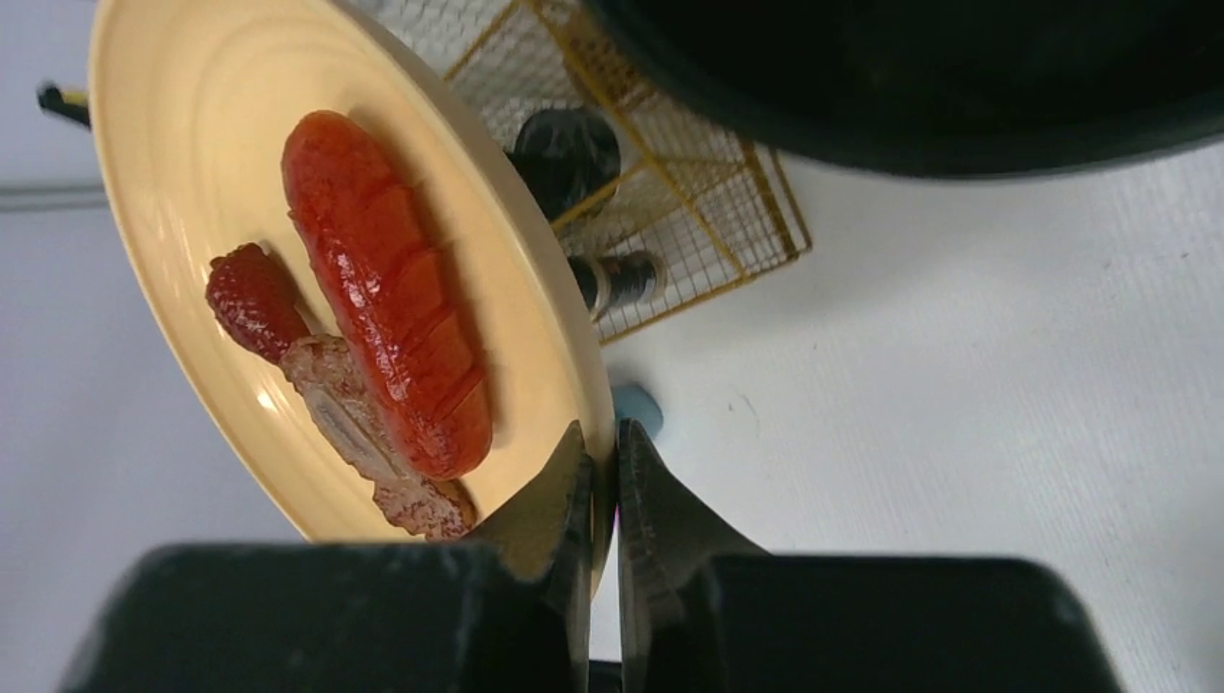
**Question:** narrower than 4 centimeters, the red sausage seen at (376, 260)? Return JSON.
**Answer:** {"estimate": true}

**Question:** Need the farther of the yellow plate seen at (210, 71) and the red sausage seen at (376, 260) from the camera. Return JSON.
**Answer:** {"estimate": "yellow plate"}

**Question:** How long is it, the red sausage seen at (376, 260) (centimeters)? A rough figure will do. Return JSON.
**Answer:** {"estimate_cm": 9}

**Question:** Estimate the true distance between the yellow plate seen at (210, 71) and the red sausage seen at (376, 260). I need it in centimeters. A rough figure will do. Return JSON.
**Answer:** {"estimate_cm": 8}

